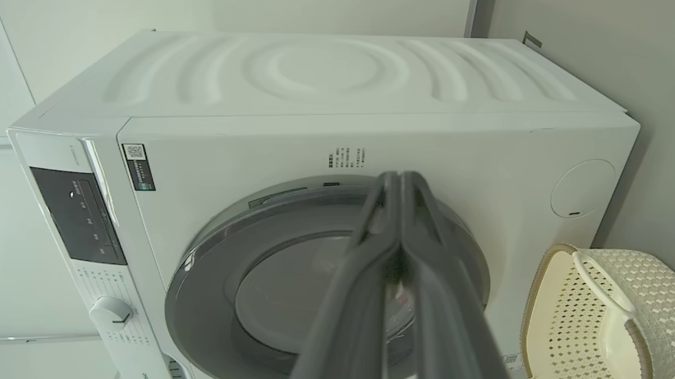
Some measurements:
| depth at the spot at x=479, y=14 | 1.001 m |
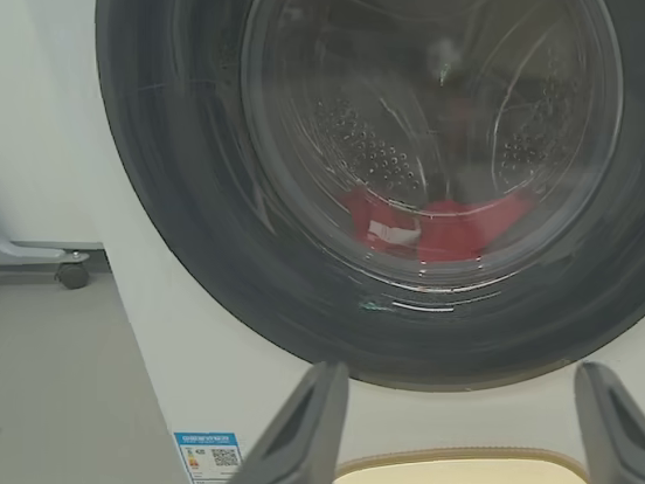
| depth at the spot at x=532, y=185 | 0.492 m |
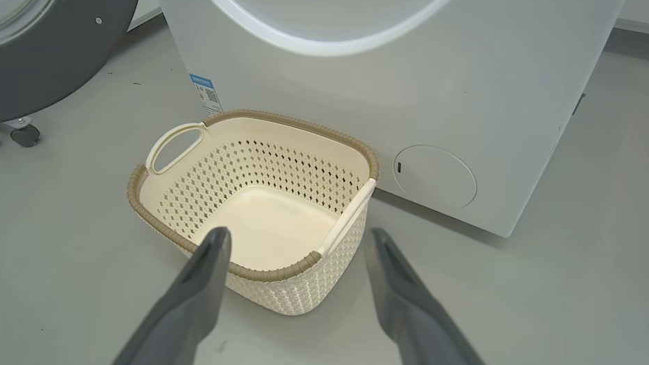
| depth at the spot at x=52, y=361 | 0.371 m |
